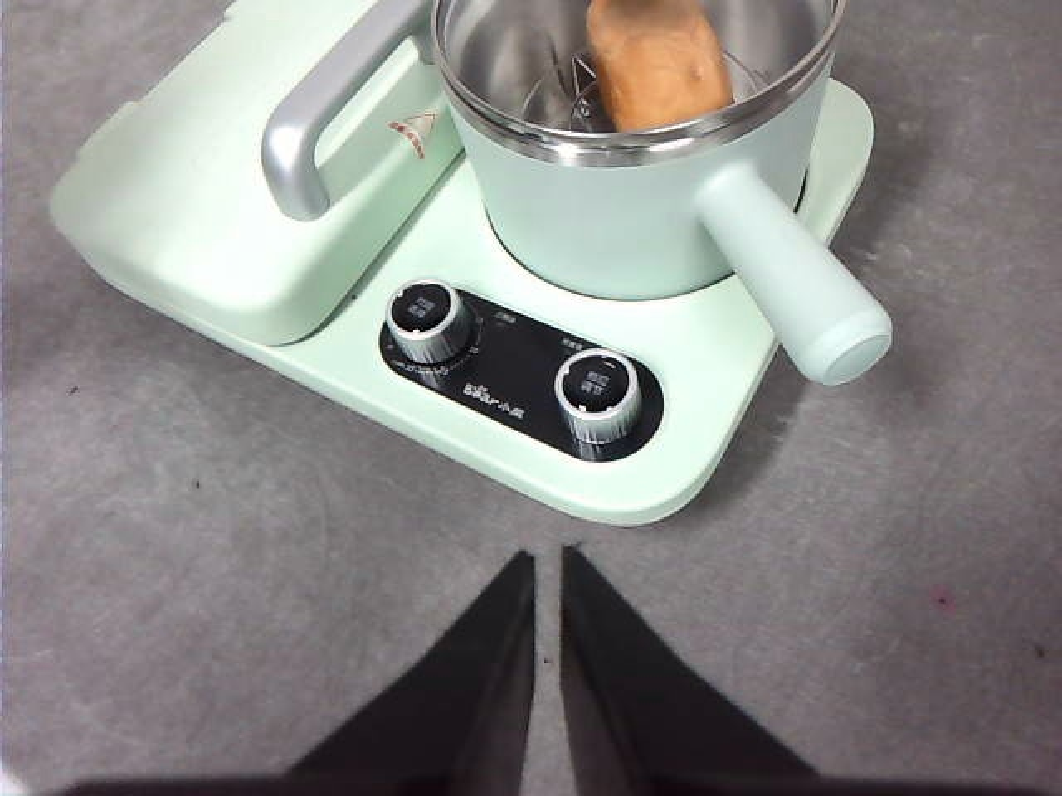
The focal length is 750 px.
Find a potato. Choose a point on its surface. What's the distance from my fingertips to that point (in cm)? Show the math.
Where the fingertips would meet: pixel (550, 575), depth: about 12.3 cm
Potato: pixel (656, 58), depth: about 28.4 cm
Forward = object depth - fingertip depth = 28.4 - 12.3 = 16.1 cm
Right of the fingertips: about 4.1 cm
Down from the fingertips: about -15.7 cm
Total distance = sqrt(forward^2 + right^2 + down^2) = sqrt(16.1^2 + 4.1^2 + (-15.7)^2) = 22.9 cm
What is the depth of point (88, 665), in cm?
34.1
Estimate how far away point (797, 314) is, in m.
0.238
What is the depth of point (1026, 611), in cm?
29.1
